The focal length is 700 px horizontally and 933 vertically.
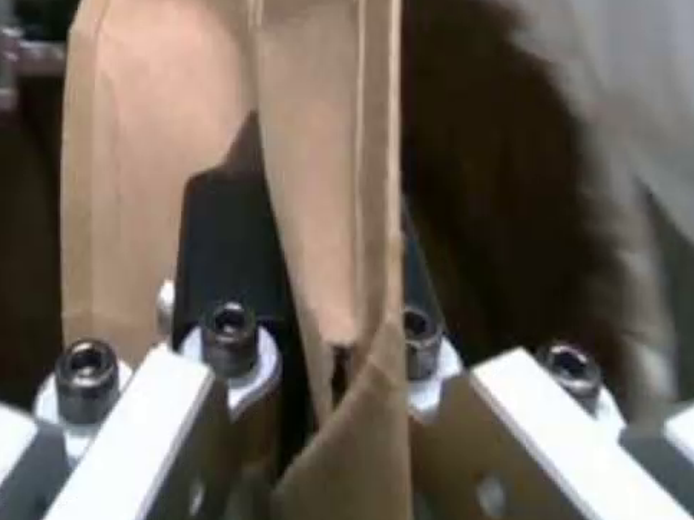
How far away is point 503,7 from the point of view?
0.235 meters

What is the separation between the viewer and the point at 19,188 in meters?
0.278

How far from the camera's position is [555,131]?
230mm

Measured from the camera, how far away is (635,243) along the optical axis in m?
0.216

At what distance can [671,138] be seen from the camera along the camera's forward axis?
0.472 metres

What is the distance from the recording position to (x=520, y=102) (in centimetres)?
23.9
